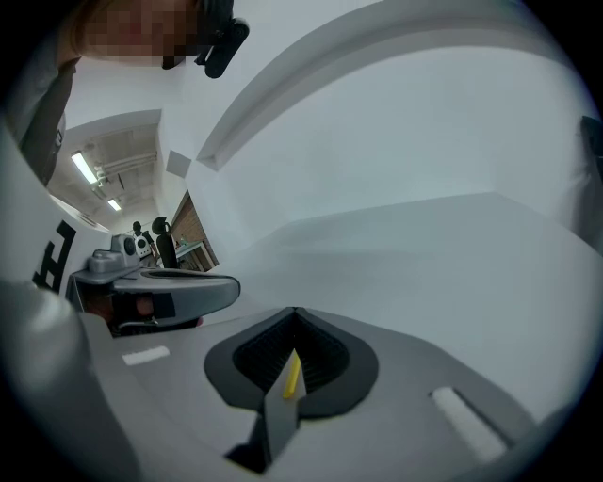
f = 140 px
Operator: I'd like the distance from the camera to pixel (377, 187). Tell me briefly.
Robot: Roughly 52.1 cm from the viewpoint.
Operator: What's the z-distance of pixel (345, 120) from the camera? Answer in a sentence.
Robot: That's 45.9 cm.
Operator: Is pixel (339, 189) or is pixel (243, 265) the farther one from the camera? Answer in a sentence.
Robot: My answer is pixel (339, 189).
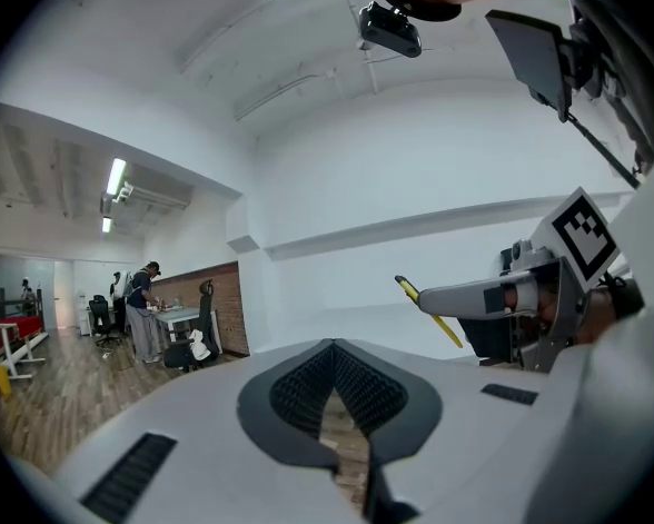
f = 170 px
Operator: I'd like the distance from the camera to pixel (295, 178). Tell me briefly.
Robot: Roughly 166.3 cm from the viewpoint.
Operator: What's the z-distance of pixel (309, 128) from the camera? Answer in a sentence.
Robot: That's 162.3 cm.
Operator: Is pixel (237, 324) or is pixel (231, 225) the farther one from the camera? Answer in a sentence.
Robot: My answer is pixel (237, 324).
